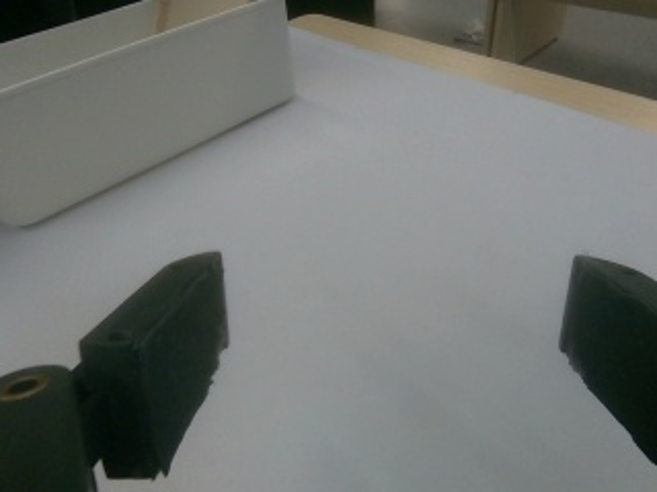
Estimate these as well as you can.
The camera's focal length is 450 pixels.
<question>Estimate the true distance between the bin at (122,113) and the spot at pixel (111,304).</question>
<answer>Approx. 14.4 cm</answer>
<question>Tell me how far into the scene the bin at (122,113) sits, measured from the camera.</question>
<answer>Approx. 32.8 cm</answer>
<question>What's the z-distance of the spot at pixel (269,318) from the camera?</question>
<answer>Approx. 24.9 cm</answer>
<question>camera-to-spot at pixel (292,91) minus camera-to-spot at pixel (345,269)?</question>
<answer>Approx. 14.7 cm</answer>
<question>the spot at pixel (237,435) vs the spot at pixel (64,33), which is further away</question>
<answer>The spot at pixel (64,33)</answer>
<question>Depth-wise, the spot at pixel (111,304) or the spot at pixel (304,124): which comes first?</question>
<answer>The spot at pixel (111,304)</answer>
<question>Judging from the image, how far is the spot at pixel (345,269) from the spot at pixel (292,91)?</question>
<answer>Approx. 21.9 cm</answer>
